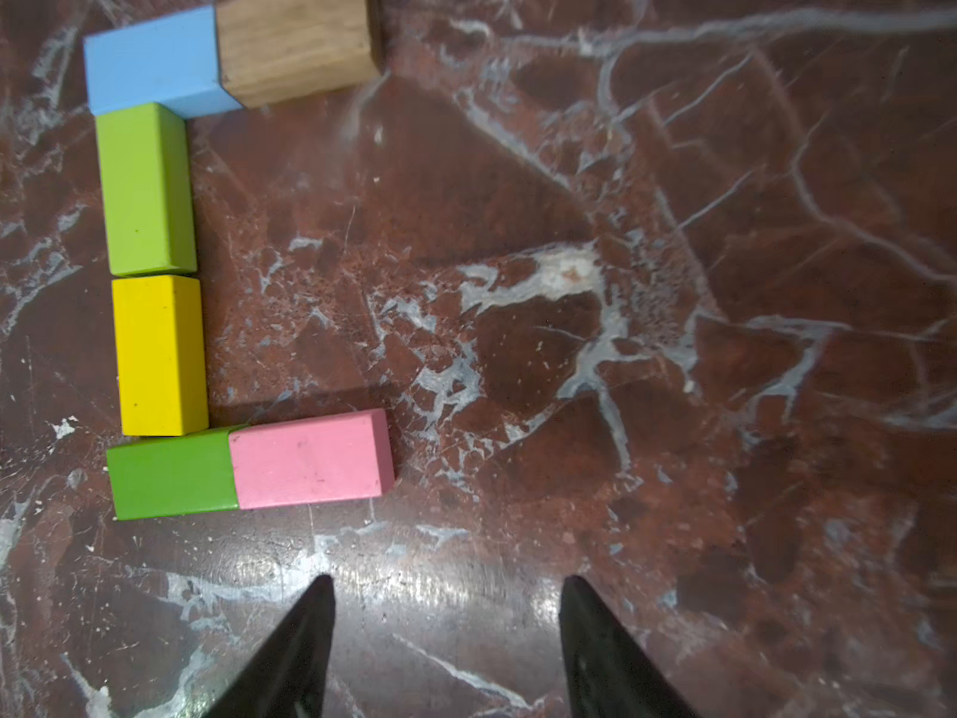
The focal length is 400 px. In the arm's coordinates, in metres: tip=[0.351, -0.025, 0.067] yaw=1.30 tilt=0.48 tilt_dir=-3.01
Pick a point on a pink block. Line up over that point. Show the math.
Pink block: at (313, 456)
Where the gripper would land: (479, 498)
Gap right in the picture ≈ -0.061 m
Gap up in the picture ≈ 0.015 m
Picture right, in the arm's axes = (cos(yaw), sin(yaw)) = (cos(1.30), sin(1.30)) = (0.267, 0.964)
Picture up, in the arm's axes = (-sin(yaw), cos(yaw)) = (-0.964, 0.267)
Move = gap right × picture right + gap up × picture up = -0.061 × (0.267, 0.964) + 0.015 × (-0.964, 0.267) = (-0.031, -0.055) m
Goal = tip + move = (0.351, -0.025) + (-0.031, -0.055) = (0.320, -0.080) m
Distance to move = √((-0.031)² + (-0.055)²) = 0.063 m
Lined up before the move (within 0.02 m)? 0.063 ≥ 0.02, so no
